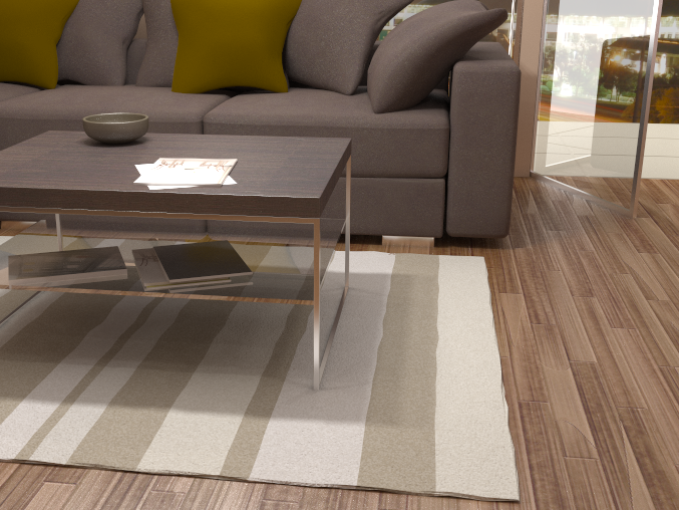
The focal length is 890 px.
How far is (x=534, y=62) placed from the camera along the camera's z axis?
16.1 feet

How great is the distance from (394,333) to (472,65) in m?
1.25

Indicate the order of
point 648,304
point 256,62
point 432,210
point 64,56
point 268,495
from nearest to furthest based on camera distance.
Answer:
point 268,495, point 648,304, point 432,210, point 256,62, point 64,56

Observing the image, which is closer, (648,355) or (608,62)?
(648,355)

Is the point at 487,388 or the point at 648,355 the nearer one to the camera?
the point at 487,388

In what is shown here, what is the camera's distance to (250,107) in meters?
3.78

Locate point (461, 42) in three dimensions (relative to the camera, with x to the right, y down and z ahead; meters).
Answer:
(0.49, -0.86, 3.63)

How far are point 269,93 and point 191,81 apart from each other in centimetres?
37

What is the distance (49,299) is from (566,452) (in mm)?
1861

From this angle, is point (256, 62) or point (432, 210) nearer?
point (432, 210)

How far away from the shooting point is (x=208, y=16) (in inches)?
163

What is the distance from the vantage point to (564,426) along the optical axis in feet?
7.60

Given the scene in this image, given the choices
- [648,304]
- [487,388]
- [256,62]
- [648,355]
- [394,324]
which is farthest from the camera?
[256,62]

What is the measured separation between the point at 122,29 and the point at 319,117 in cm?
150

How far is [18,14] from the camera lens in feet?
14.6

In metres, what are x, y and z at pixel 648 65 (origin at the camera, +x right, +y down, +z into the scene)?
(1.38, -0.84, 4.05)

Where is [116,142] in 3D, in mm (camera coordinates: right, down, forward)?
(-742, -376, 2944)

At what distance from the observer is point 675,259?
3.66 metres

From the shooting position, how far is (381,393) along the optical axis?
246 centimetres

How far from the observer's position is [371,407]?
2.38 metres

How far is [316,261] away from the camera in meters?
2.35

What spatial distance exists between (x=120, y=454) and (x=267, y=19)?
102 inches

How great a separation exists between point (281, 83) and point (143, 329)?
1.69 m
